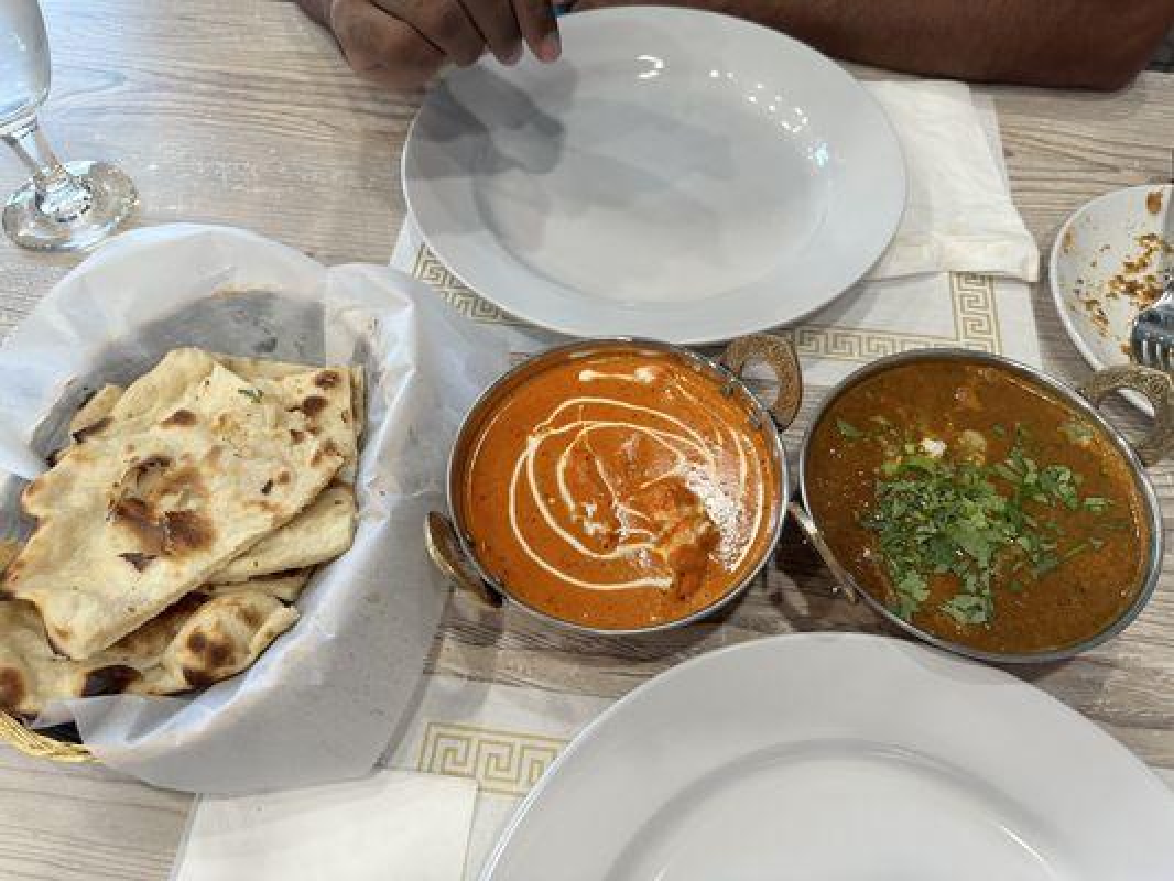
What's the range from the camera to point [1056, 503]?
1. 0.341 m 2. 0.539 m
2
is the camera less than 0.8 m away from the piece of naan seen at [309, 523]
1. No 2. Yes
2
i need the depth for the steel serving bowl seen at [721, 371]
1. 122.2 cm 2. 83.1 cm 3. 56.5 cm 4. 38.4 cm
3
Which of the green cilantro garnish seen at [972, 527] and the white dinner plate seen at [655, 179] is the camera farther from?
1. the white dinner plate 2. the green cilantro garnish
1
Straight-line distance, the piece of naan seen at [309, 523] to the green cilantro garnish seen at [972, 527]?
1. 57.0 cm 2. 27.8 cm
2
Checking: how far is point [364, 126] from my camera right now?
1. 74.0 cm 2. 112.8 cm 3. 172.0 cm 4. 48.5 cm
1
